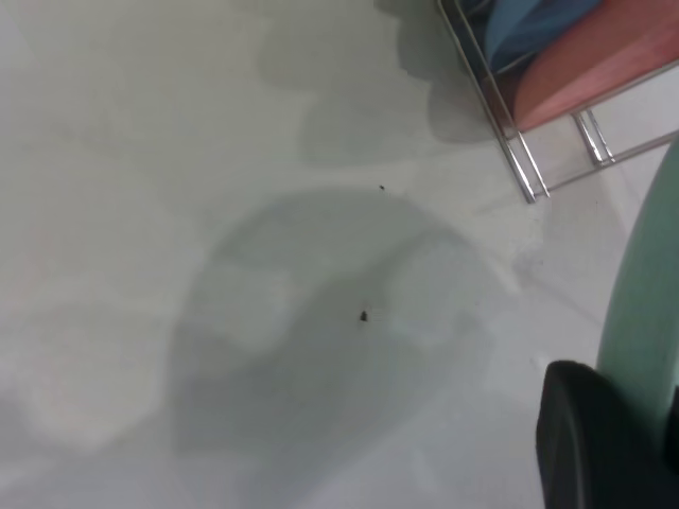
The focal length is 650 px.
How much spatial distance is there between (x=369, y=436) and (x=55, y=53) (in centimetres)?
18.7

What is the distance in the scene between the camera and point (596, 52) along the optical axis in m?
0.265

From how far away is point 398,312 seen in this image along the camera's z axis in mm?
294

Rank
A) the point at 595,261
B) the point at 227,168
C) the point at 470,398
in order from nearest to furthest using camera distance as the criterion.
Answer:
1. the point at 227,168
2. the point at 470,398
3. the point at 595,261

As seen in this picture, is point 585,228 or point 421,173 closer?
point 421,173

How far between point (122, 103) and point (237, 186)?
0.167 feet

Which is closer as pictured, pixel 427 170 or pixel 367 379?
pixel 367 379

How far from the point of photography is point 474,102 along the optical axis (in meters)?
0.359

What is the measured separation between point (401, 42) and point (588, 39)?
0.100m

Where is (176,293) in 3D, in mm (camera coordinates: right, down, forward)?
(-61, 11, 234)

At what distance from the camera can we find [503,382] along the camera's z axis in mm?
326

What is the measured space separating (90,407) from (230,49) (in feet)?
0.498

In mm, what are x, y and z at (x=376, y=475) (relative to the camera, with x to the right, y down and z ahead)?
(12, 88, 268)

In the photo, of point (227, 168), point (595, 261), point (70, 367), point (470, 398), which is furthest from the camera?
point (595, 261)

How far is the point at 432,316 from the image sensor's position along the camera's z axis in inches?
12.06

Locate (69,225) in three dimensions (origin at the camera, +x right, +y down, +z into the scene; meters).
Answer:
(-0.092, -0.012, 0.217)

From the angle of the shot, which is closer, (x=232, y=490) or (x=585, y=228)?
(x=232, y=490)

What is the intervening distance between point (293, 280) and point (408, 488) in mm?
102

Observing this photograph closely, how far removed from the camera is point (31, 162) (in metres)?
0.214

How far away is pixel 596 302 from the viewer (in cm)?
38.8

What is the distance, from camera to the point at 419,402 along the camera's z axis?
0.953ft

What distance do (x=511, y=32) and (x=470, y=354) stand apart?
0.489 ft

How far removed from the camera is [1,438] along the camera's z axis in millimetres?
193
